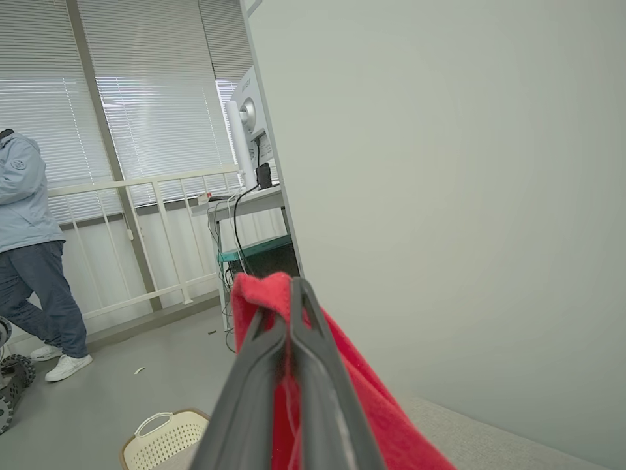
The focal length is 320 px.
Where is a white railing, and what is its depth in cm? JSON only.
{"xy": [83, 188], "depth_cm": 215.3}
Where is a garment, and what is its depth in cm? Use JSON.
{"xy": [25, 269], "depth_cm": 163.1}
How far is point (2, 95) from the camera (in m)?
1.949
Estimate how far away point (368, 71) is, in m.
0.659
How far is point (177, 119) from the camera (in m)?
2.502
